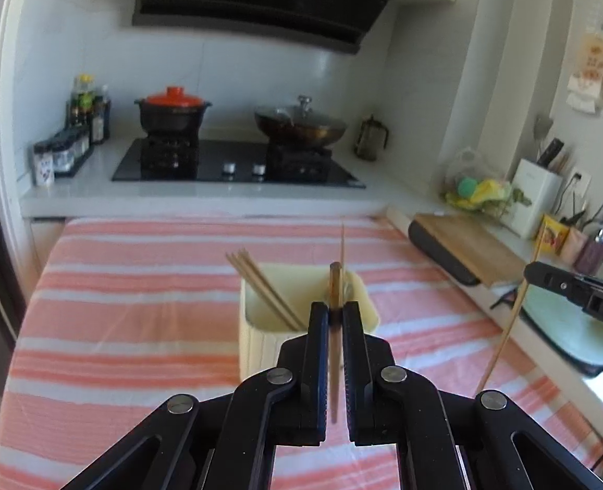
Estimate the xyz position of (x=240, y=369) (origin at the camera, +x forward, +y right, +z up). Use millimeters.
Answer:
(396, -83, -164)

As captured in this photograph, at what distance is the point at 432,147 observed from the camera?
3.366ft

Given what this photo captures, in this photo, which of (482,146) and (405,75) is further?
(405,75)

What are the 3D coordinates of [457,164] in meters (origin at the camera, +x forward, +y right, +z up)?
(0.989, 0.534, 0.273)

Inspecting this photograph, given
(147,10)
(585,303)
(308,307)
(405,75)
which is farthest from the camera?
(405,75)

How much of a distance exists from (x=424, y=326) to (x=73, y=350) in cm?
58.9

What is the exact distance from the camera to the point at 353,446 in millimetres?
339

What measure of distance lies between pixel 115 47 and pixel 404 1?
45.85 inches

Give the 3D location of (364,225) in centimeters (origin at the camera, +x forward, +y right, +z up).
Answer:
(88.4, 17.4, 5.4)

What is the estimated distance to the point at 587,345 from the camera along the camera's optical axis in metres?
0.424

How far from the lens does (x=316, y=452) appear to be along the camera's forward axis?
1.075ft

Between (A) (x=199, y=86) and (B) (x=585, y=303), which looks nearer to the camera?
(B) (x=585, y=303)

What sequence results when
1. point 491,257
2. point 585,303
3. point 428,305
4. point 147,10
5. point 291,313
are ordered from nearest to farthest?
point 585,303, point 291,313, point 428,305, point 491,257, point 147,10

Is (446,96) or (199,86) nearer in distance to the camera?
(446,96)

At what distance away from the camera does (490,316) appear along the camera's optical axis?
600 millimetres

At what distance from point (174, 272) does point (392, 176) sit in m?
0.908

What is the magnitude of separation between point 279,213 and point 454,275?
0.457m

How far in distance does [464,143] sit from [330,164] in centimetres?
49.3

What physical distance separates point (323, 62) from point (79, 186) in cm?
102.7

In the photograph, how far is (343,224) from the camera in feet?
2.816

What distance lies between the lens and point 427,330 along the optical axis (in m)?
0.544

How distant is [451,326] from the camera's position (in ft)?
1.842

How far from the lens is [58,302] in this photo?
0.421m
